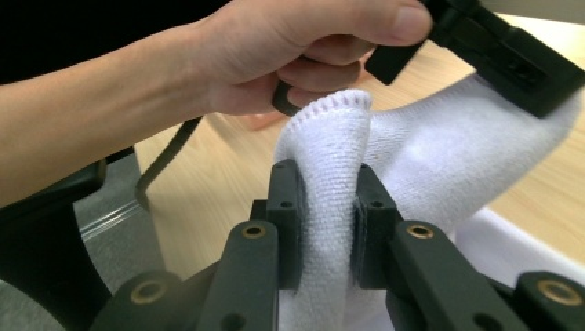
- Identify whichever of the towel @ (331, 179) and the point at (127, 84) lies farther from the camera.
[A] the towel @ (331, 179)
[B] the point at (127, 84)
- [B]
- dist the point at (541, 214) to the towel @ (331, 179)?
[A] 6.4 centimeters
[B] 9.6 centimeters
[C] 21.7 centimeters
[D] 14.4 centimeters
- [C]
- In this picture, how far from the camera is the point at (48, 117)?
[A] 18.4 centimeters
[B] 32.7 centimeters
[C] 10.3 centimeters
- [A]
